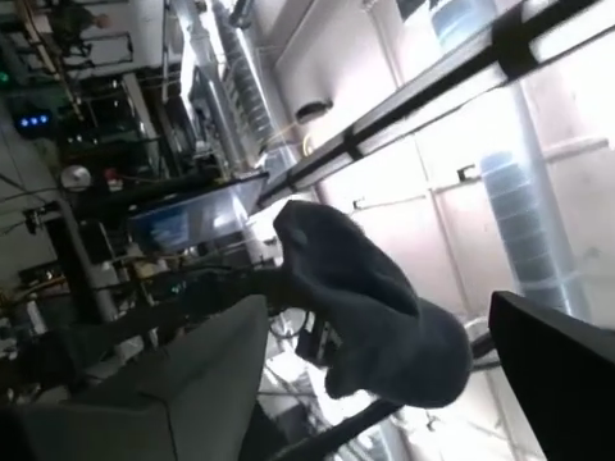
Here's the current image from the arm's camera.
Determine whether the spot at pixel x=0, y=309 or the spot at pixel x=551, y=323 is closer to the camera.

Between the spot at pixel x=0, y=309 and the spot at pixel x=551, y=323, the lens is nearest to the spot at pixel x=551, y=323.

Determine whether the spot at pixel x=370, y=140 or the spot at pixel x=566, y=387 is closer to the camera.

Between the spot at pixel x=370, y=140 and the spot at pixel x=566, y=387, the lens is nearest to the spot at pixel x=566, y=387.

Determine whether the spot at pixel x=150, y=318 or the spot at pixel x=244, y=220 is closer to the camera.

Between the spot at pixel x=150, y=318 and the spot at pixel x=244, y=220, the lens is nearest to the spot at pixel x=150, y=318.

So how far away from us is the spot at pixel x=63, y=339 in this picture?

The spot at pixel x=63, y=339 appears at a camera distance of 68.4 cm.

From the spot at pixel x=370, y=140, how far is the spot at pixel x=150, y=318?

The straight-line distance between the spot at pixel x=370, y=140 and the spot at pixel x=150, y=318 is 185.5 cm.

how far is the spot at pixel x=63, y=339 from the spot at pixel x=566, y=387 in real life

The straight-line distance between the spot at pixel x=566, y=387 and the spot at pixel x=63, y=339 is 76.4 cm.

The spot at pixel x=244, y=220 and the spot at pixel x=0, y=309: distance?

Going straight from the spot at pixel x=244, y=220 to the spot at pixel x=0, y=309 covers 96.9 cm.

